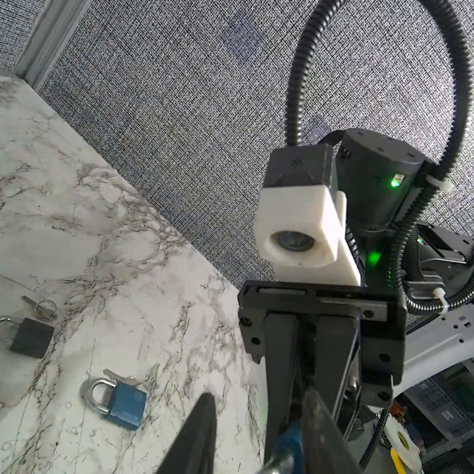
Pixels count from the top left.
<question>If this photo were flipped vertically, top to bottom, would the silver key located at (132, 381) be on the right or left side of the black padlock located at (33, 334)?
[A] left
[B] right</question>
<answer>B</answer>
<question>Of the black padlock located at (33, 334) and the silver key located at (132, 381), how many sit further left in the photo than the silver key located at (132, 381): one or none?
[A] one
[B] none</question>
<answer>A</answer>
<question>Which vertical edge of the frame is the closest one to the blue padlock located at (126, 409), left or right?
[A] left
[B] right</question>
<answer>A</answer>
